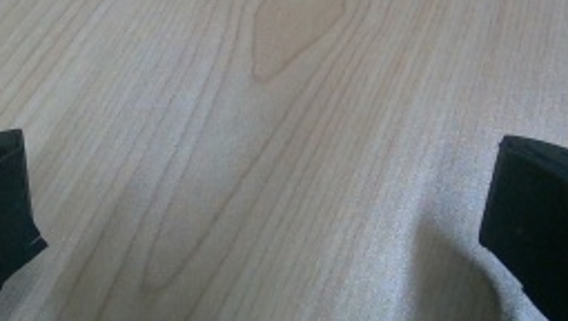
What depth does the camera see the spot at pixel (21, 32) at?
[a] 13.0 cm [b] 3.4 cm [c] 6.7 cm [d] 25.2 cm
a

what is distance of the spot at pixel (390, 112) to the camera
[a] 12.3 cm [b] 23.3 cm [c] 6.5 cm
a

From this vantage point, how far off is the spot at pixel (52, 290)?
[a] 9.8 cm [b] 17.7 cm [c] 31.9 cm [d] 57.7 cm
a

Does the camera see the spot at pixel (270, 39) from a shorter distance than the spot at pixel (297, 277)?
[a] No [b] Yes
a

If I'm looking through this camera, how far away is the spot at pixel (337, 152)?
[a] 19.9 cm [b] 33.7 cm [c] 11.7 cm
c

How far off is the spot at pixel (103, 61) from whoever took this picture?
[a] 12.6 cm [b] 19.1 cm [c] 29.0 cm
a

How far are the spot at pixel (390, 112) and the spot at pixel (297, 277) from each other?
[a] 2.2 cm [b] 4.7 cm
b

